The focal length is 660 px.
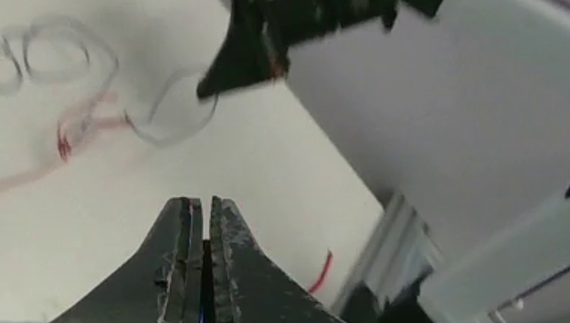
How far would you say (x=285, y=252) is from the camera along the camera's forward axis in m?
0.79

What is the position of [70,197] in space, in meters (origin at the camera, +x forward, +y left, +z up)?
(0.620, 0.208, -0.035)

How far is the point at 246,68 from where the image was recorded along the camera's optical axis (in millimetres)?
660

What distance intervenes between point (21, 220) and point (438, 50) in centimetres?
57.3

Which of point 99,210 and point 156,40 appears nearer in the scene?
point 99,210

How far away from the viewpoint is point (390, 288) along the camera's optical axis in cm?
90.9

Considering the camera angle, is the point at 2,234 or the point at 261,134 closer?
the point at 2,234

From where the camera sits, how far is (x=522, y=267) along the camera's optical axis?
579 millimetres

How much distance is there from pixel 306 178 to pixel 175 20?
0.884 feet

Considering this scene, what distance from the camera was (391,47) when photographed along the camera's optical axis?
2.980ft

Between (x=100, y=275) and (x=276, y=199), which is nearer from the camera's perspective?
(x=100, y=275)

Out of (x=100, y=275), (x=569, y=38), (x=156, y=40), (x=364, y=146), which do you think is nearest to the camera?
(x=569, y=38)

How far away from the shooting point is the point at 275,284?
0.09 metres

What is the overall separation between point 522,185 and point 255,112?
15.09 inches

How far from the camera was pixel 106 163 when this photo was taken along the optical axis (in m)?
0.67

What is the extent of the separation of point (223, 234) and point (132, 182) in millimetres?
583

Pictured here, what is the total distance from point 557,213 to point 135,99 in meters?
0.44

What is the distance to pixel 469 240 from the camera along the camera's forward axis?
3.360ft

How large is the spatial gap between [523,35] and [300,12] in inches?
7.93

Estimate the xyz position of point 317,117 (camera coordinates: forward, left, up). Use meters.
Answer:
(0.975, -0.045, 0.065)

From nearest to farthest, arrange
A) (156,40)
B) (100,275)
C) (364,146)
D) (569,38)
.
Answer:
(569,38), (100,275), (156,40), (364,146)

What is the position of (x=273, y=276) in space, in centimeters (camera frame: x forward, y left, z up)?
(9.7, 0.2, -1.7)

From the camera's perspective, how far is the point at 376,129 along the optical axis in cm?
98.3
